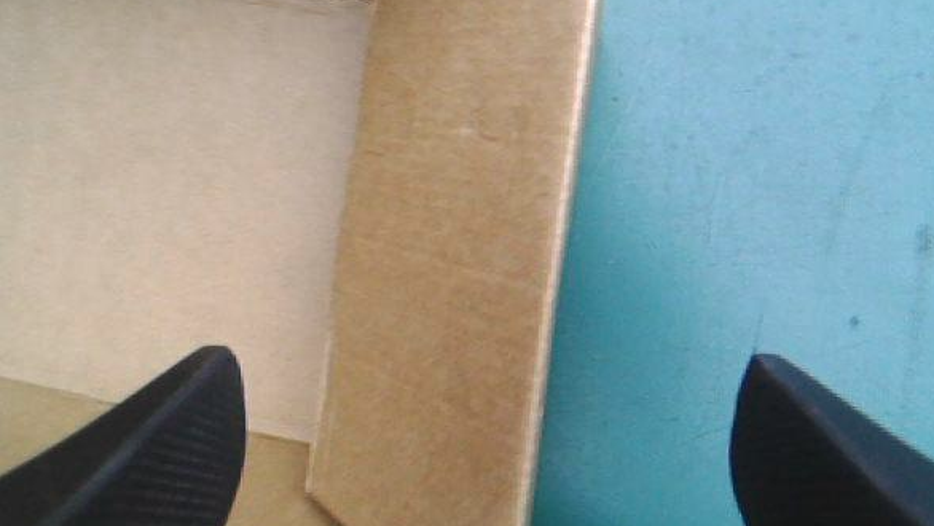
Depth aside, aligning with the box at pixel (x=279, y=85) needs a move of 81 mm left and 5 mm up.
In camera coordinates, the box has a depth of 310 mm.
